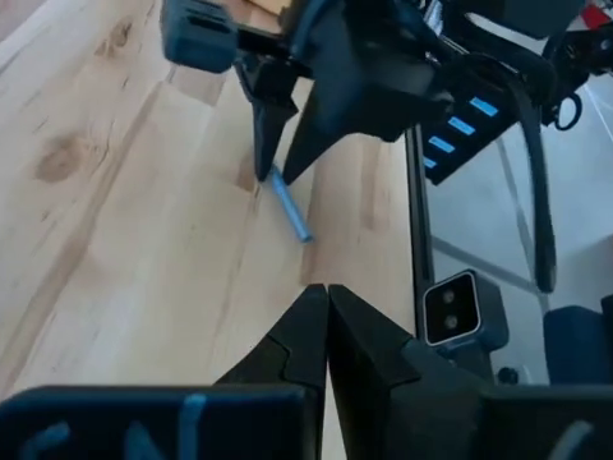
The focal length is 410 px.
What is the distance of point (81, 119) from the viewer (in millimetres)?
247

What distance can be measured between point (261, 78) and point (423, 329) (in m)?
0.196

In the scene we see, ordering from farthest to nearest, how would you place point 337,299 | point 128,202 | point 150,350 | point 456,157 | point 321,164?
point 456,157 → point 321,164 → point 128,202 → point 150,350 → point 337,299

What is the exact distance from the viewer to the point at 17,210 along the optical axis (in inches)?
7.97

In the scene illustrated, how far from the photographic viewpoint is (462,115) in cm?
61.6

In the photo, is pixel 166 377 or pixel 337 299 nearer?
pixel 337 299

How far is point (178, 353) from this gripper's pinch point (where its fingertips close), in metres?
0.128

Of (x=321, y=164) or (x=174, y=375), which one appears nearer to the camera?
(x=174, y=375)

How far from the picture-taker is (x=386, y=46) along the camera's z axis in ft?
0.679

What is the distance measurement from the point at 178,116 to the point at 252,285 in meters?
0.132

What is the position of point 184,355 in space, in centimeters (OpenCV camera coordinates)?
(-6.2, 6.4, 20.7)

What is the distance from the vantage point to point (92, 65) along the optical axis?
27.3 centimetres

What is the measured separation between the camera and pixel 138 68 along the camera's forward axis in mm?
292

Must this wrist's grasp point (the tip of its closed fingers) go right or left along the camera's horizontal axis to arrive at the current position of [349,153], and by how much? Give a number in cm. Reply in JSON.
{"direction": "right", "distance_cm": 3.0}

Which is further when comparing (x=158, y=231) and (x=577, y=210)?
(x=577, y=210)

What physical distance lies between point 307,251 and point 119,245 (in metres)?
0.120

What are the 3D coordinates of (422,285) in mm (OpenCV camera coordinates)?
(89, 43, 321)

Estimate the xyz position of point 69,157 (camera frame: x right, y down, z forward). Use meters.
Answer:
(-0.135, -0.041, 0.231)

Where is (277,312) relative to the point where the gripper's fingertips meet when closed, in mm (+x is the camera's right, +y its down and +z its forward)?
(-24, 29, 138)

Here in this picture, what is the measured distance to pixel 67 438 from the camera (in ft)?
0.109

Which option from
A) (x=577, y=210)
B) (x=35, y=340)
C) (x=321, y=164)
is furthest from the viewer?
(x=577, y=210)

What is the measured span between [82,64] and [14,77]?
0.043 m

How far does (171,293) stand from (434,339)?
170 millimetres

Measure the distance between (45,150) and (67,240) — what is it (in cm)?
5.8

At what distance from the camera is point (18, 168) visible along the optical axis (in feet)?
0.700

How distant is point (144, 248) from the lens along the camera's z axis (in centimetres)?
22.6

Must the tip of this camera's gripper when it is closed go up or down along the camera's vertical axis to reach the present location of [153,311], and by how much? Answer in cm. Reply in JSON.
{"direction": "down", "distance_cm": 2.2}
